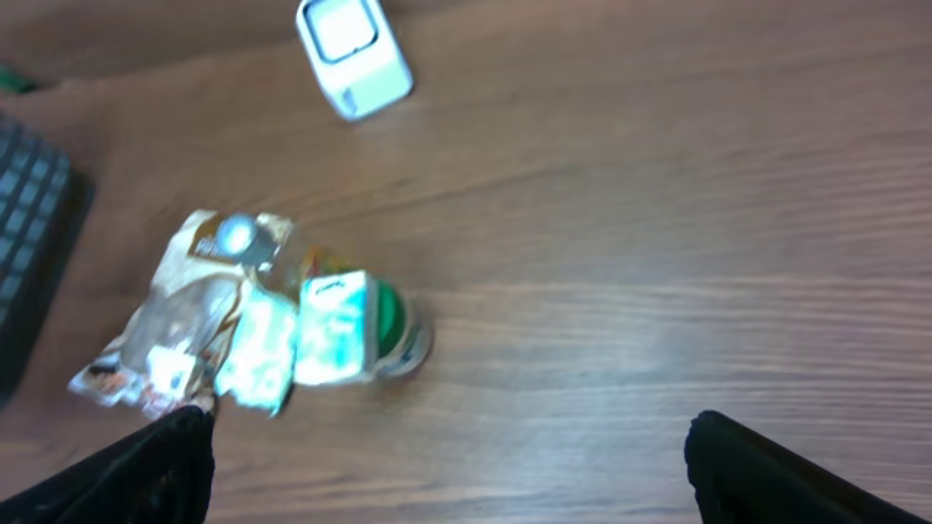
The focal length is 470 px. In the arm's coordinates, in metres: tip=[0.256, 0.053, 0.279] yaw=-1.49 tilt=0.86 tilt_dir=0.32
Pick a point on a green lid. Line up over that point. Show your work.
Green lid: pixel (393, 319)
Where the gripper would land: (566, 453)
Gap right in the picture: about -0.111 m
Gap up in the picture: about 0.089 m
Picture right, in the arm's axes = (cos(yaw), sin(yaw)) = (cos(-1.49), sin(-1.49)) = (0.081, -0.997)
Picture up, in the arm's axes = (-sin(yaw), cos(yaw)) = (0.997, 0.081)
Move = gap right * picture right + gap up * picture up = -0.111 * (0.081, -0.997) + 0.089 * (0.997, 0.081) = (0.080, 0.118) m
New position = tip + move = (0.256, 0.053) + (0.080, 0.118) = (0.336, 0.171) m
Length of the move = sqrt(0.080^2 + 0.118^2) = 0.143 m
Lined up before the move (within 0.02 m)? 0.143 >= 0.02, so no
